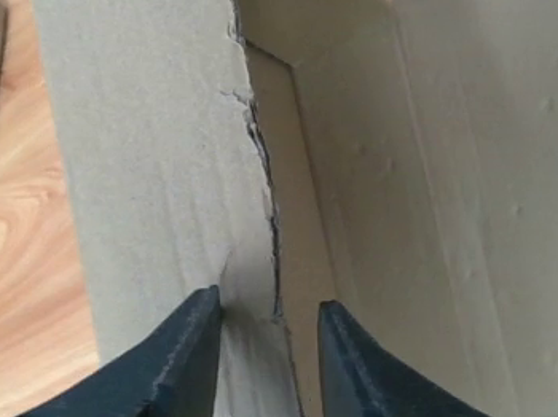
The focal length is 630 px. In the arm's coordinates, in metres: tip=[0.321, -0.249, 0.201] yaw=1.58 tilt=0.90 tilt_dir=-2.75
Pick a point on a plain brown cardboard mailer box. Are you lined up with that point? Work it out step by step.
Plain brown cardboard mailer box: pixel (498, 147)
Going straight down, the gripper lands at: (264, 305)
Error right in the picture ~ 0.033 m
Error up in the picture ~ 0.050 m
Picture right, in the arm's axes = (cos(yaw), sin(yaw)) = (cos(1.58), sin(1.58)) = (-0.009, 1.000)
Picture up, in the arm's axes = (-sin(yaw), cos(yaw)) = (-1.000, -0.009)
Move = error right * picture right + error up * picture up = 0.033 * (-0.009, 1.000) + 0.050 * (-1.000, -0.009) = (-0.050, 0.033) m
Target = tip + move = (0.321, -0.249) + (-0.050, 0.033) = (0.271, -0.216) m
Length of the move = sqrt((-0.050)**2 + 0.033**2) = 0.060 m
Lined up (within 0.02 m)? 0.060 >= 0.02, so no
